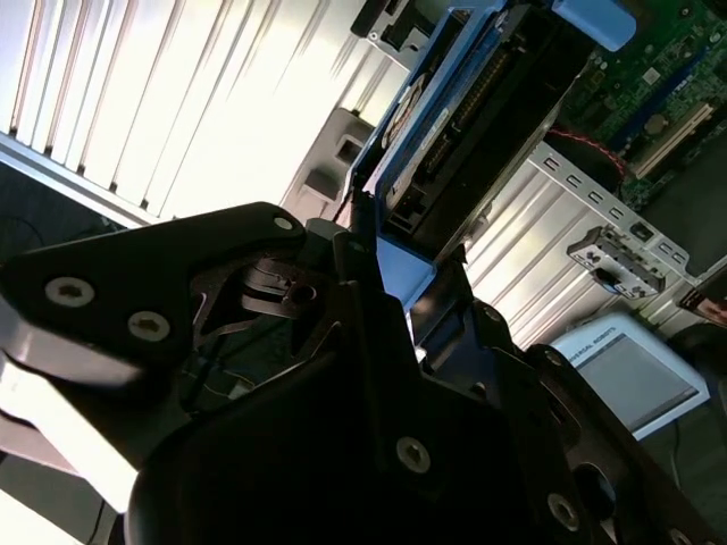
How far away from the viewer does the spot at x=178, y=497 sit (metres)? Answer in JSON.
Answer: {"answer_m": 0.053}
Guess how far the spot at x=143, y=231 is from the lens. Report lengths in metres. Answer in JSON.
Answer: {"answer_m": 0.086}
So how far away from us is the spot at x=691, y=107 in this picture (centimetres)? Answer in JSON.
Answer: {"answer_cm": 43.4}
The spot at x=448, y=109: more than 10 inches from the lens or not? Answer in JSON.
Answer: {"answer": false}
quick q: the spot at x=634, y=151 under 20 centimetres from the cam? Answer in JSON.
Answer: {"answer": false}
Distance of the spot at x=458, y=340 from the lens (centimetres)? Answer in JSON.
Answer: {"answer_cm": 12.1}
